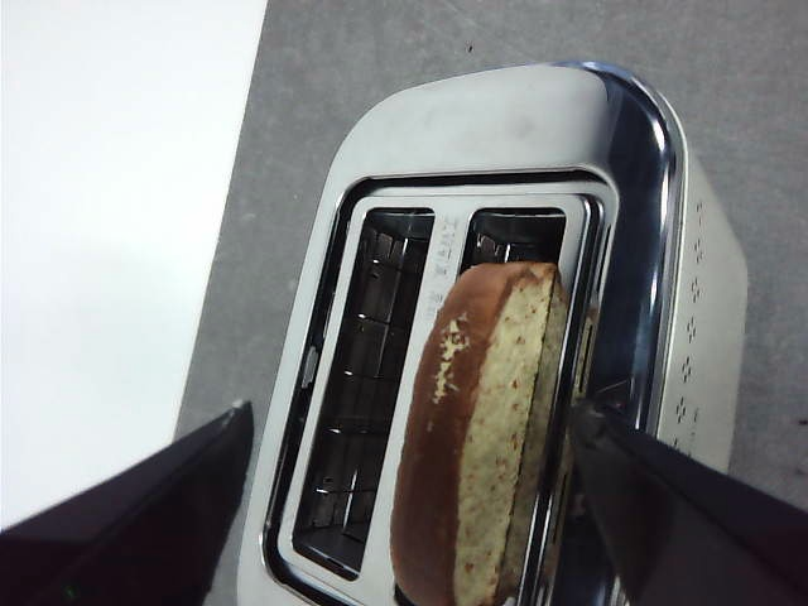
Input: Quick one: in the hand's frame, is the toaster up or down from the tool line, and how far? Roughly is fine. Spell it out.
Output: five centimetres up
Input: Would the gripper still be short of the toaster after advancing 10 centimetres in the direction it points?
Output: no
Input: Compute the distance along the gripper's forward axis from the finger tips to the bread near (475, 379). Roughly is fine. Spell it out.
Output: two centimetres
